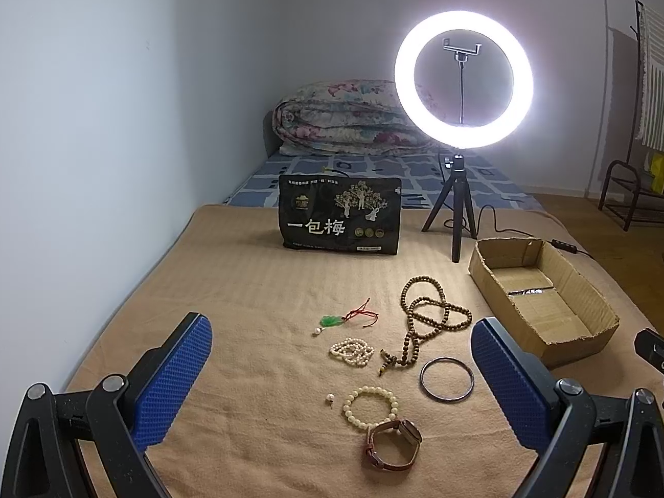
> Report the point-to-point distance between the black bag seen at column 338, row 213 and the small black tripod seen at column 458, row 176.
9.6 inches
> Is it the black bag or the tan blanket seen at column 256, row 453 that's farther from the camera?
the black bag
> To pick up the black bag, how wide is it across?
5.6 inches
